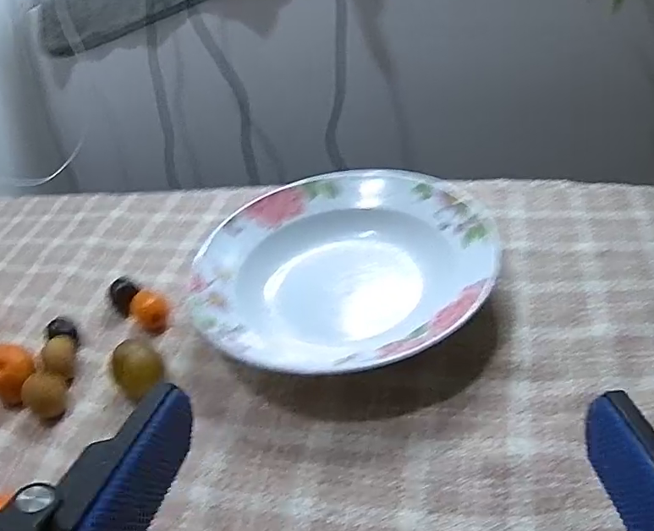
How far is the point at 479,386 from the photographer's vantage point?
24.7cm

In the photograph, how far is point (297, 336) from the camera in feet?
0.94

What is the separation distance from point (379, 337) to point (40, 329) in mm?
246

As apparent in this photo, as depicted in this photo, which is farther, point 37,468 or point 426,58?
point 426,58

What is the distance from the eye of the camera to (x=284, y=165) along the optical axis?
24.87 inches

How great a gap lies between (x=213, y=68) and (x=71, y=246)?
27.5cm

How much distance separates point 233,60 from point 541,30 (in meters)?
0.34

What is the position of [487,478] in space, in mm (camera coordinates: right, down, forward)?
(67, 93, 204)

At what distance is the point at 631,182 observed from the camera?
0.53 metres

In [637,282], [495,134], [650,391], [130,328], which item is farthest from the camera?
[495,134]

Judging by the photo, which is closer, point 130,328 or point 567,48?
point 130,328

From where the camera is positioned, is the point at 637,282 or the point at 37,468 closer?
the point at 37,468

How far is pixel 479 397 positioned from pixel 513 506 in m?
0.06

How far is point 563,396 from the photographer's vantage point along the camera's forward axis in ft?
0.76

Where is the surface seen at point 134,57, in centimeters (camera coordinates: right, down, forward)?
(-24.3, -25.2, 57.5)

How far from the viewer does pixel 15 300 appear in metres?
0.37

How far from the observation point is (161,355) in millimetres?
301

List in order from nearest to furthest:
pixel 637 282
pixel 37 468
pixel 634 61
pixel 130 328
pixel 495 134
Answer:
pixel 37 468 → pixel 637 282 → pixel 130 328 → pixel 634 61 → pixel 495 134

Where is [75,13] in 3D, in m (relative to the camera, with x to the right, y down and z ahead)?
(-0.322, -0.307, 0.540)

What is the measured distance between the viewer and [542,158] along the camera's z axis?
54.5 centimetres

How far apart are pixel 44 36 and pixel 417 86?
0.48m

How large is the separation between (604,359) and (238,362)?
0.655 ft

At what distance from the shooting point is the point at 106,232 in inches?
16.62
